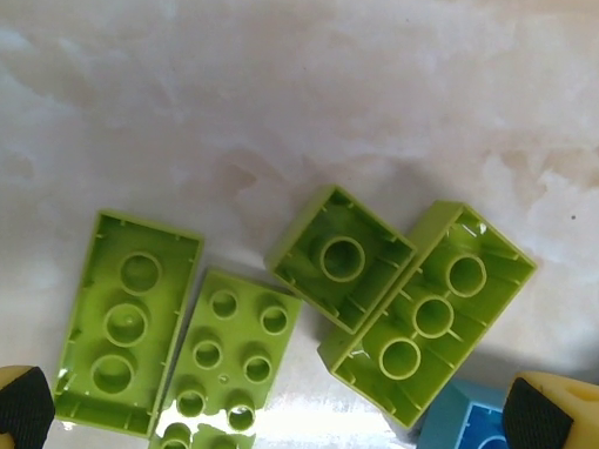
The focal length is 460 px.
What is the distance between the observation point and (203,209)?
148 millimetres

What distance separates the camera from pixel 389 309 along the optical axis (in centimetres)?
14.7

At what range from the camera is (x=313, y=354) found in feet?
0.516

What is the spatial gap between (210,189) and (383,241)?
0.057m

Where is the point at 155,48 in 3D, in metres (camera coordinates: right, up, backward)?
(-0.045, 0.055, -0.141)

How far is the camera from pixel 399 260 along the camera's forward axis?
0.449ft

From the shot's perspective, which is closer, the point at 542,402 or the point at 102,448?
the point at 542,402

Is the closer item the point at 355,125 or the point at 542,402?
the point at 542,402

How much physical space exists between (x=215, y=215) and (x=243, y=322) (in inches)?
1.38

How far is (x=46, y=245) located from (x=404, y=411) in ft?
0.402

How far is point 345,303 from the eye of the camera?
14.3cm

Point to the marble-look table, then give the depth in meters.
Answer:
(256, 79), 0.147 meters

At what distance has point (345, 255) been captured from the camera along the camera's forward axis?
0.139 metres

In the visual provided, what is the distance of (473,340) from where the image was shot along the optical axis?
14.3 centimetres

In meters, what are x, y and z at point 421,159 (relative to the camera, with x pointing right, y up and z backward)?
(0.041, 0.022, -0.158)

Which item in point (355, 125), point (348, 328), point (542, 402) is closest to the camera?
point (542, 402)

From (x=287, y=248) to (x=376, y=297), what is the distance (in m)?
0.030

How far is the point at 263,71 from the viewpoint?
14.7 centimetres
